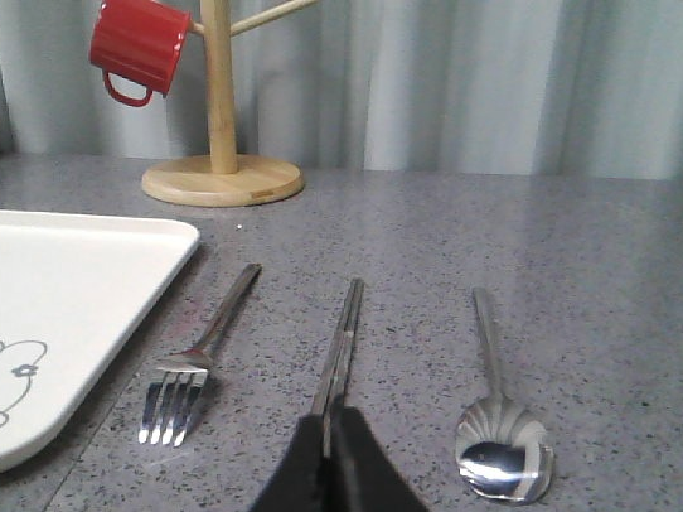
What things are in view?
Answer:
A red mug on a wooden stand, a white tray, a fork, a knife and a spoon.
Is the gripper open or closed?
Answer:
It looks closed.
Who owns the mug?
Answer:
Can't tell from the photo.
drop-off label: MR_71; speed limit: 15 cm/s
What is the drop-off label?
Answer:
MR_71
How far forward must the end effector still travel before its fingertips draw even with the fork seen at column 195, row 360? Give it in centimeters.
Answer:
around 16.7 cm
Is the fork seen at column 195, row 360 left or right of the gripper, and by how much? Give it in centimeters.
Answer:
6.3 cm to the left
